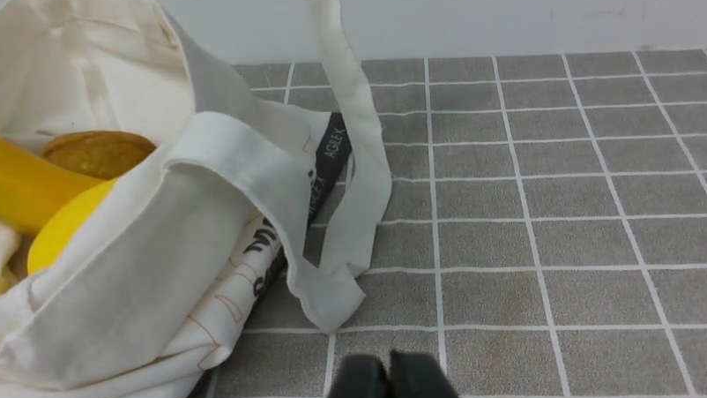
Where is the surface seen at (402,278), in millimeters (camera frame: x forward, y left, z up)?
(367, -23, -37)

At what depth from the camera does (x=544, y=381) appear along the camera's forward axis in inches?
12.21

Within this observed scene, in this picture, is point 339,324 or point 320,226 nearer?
point 339,324

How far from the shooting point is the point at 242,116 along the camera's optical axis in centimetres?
35.5

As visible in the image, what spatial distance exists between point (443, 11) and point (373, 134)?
13.0 cm

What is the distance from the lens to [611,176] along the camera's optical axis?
409 millimetres

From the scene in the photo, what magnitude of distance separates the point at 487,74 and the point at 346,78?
11.9 centimetres

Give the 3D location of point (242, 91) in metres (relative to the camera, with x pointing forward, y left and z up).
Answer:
(0.365, 0.050, 0.049)

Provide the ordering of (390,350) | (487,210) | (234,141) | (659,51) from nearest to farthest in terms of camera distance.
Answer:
(234,141) → (390,350) → (487,210) → (659,51)

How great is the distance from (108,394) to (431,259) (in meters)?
0.156

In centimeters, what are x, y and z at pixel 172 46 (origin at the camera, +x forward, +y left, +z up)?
(39.0, 8.8, 7.4)

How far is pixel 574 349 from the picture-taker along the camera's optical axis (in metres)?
0.322

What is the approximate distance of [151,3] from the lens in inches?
14.64

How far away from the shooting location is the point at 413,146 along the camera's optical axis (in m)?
0.456

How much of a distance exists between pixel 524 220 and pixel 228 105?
0.506 ft

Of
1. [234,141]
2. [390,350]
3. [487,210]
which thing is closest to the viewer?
[234,141]

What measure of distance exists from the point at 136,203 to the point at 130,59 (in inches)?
6.97

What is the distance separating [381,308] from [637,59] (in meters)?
0.260

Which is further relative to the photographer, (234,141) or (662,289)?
(662,289)

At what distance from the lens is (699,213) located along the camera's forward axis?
14.85 inches

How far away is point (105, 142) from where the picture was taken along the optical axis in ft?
1.335

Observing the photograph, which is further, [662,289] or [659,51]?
[659,51]

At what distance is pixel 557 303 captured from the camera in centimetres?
34.3
